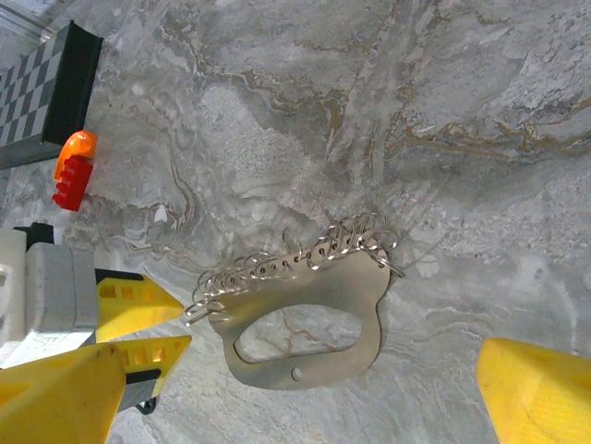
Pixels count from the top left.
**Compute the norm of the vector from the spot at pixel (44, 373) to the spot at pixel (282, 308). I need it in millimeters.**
174 mm

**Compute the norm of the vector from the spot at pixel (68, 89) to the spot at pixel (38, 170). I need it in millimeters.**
174 mm

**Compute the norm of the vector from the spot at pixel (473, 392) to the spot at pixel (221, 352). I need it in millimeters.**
172 mm

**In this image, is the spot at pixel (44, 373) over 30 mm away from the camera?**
yep

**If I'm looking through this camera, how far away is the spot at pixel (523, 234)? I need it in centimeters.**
17 cm

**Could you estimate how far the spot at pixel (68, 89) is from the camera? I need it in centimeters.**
49 cm

